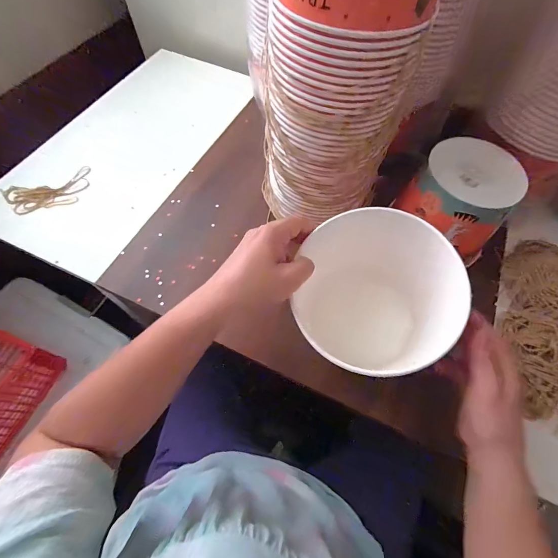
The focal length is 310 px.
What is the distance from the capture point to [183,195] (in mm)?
547

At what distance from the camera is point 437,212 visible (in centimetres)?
41.1

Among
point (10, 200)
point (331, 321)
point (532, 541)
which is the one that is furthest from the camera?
point (10, 200)

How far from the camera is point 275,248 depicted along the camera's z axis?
27.6 centimetres

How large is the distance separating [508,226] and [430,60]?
0.301m

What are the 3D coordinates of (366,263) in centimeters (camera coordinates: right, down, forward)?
(11.7, -2.2, 40.8)

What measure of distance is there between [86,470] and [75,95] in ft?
3.422

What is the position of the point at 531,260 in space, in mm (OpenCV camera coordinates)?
(390, -30, 465)

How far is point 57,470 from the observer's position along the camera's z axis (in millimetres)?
248

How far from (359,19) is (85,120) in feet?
1.978

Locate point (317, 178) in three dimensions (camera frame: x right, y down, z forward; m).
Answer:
(0.051, -0.134, 0.405)

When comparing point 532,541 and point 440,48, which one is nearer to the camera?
point 532,541

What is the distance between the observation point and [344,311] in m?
0.408

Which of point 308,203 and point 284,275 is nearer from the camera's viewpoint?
point 284,275

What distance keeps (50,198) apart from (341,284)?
1.688 ft

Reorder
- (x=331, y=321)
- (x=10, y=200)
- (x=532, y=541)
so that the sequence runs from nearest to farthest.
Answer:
(x=532, y=541) → (x=331, y=321) → (x=10, y=200)

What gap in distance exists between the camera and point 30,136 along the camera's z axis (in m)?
0.847

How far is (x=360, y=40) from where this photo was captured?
0.887 ft

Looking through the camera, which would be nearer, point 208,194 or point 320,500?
point 320,500

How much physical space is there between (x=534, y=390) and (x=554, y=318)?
99mm

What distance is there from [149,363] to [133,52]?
111.1 centimetres

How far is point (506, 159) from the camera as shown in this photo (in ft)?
1.352

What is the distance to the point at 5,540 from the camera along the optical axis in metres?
0.200
